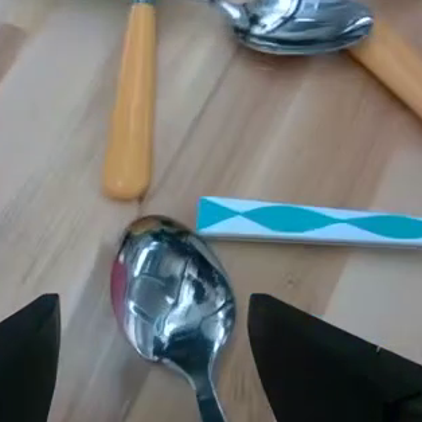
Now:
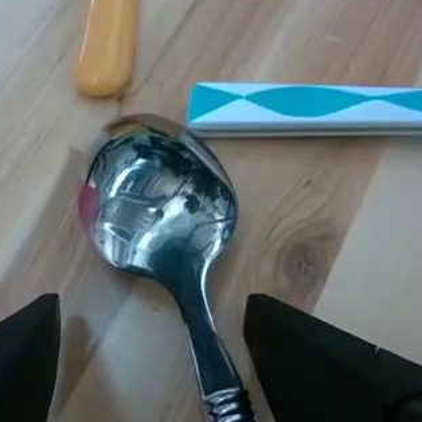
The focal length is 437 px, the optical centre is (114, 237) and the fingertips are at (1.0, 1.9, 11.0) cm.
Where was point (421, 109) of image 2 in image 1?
[376, 232]
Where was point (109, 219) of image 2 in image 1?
[133, 298]
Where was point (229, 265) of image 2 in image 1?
[229, 351]
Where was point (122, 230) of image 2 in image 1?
[143, 313]
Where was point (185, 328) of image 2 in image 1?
[195, 403]
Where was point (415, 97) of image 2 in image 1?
[372, 221]
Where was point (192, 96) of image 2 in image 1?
[200, 208]
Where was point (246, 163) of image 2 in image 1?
[242, 261]
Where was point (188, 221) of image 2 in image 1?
[197, 312]
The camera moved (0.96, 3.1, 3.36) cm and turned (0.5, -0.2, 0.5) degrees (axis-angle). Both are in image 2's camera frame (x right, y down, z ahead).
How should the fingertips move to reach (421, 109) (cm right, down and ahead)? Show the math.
Match in image 1: (376, 232)
Lens distortion: small
Corrected for the turn = (376, 232) rotated by (-0.5, 0.2, -0.5) degrees = (378, 234)
Disparity in y = 234 − 109 = 125 px
Pixels from centre = 234 − 237 = -3 px
Depth = (focal length × move down − pixels from centre × move ahead) / disparity = (437 × 3.1 − (-3) × 3.36) / 125 = (1354.7 − (-10.08)) / 125 = 1364.78 / 125 = 10.9 cm
Right of the camera = (x − centre x) × depth / focal length = (421 − 114) × 10.9 / 437 = 7.7 cm
Down from the camera = (y − centre y) × depth / focal length = (109 − 237) × 10.9 / 437 = -3.2 cm
From the fingertips = (right, down, depth) − fingertips = (7.7, -3.2, 10.9) − (1.0, 1.9, 11.0) = (6.7, -5.1, -0.1) cm
Between the fingers? no
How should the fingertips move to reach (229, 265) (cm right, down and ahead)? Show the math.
Match in image 1: (229, 351)
Lens distortion: small
Corrected for the turn = (229, 351) rotated by (-0.5, 0.2, -0.5) degrees = (232, 354)
Disparity in y = 354 − 265 = 89 px
Pixels from centre = 354 − 237 = 117 px
Depth = (focal length × move down − pixels from centre × move ahead) / disparity = (437 × 3.1 − 117 × 3.36) / 89 = (1354.7 − 393.12) / 89 = 961.58 / 89 = 10.8 cm
Right of the camera = (x − centre x) × depth / focal length = (229 − 114) × 10.8 / 437 = 2.8 cm
Down from the camera = (y − centre y) × depth / focal length = (265 − 237) × 10.8 / 437 = 0.7 cm
From the fingertips = (right, down, depth) − fingertips = (2.8, 0.7, 10.8) − (1.0, 1.9, 11.0) = (1.8, -1.2, -0.2) cm
Between the fingers? maybe
